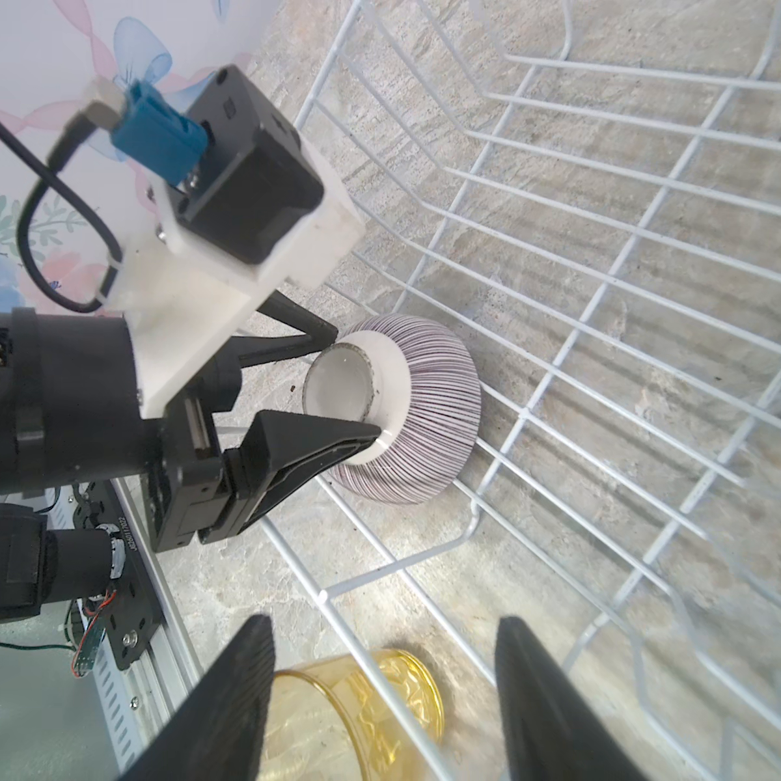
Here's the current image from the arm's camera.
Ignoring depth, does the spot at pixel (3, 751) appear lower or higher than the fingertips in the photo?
Lower

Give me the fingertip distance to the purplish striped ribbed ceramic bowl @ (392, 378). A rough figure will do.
About 14 cm

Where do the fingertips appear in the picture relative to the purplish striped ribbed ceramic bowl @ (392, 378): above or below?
Below

